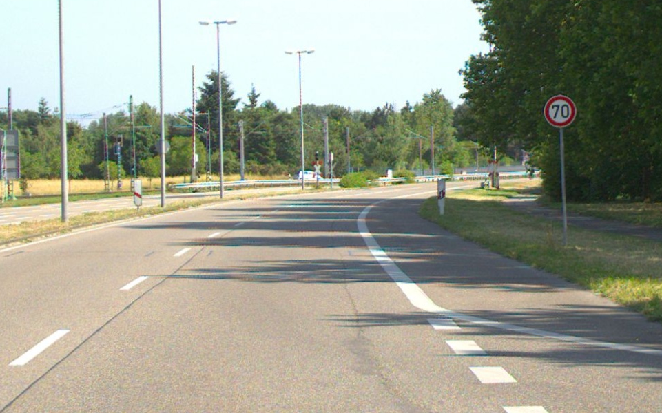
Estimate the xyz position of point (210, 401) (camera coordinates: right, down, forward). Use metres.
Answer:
(-0.79, 1.28, 15.61)

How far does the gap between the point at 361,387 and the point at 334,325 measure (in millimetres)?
6549

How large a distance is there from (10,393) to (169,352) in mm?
3563

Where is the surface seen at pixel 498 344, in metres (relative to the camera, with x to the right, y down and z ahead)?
(1.46, 1.20, 20.57)

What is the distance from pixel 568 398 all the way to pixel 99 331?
7.36 metres

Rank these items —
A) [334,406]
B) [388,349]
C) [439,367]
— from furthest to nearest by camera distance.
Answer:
1. [388,349]
2. [439,367]
3. [334,406]

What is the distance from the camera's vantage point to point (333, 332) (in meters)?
22.1

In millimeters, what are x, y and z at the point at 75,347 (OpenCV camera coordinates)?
(-2213, 1210, 20442)

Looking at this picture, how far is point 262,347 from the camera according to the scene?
20.2 m

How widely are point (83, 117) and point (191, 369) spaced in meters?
49.5

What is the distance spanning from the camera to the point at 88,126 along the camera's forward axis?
220 feet

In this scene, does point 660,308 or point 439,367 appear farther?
point 660,308

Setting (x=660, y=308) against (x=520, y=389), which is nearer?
(x=520, y=389)

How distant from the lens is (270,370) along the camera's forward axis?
18.0m

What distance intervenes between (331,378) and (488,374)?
1.17 metres

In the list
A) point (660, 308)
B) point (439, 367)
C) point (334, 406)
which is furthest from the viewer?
point (660, 308)

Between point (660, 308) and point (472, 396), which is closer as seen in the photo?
point (472, 396)

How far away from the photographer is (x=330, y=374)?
1757 centimetres

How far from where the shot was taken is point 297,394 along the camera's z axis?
636 inches

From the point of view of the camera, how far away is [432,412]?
15.0 meters

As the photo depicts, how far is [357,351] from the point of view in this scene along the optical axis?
782 inches

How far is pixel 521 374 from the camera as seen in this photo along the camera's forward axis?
17.4 m

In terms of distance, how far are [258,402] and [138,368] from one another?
2.75m
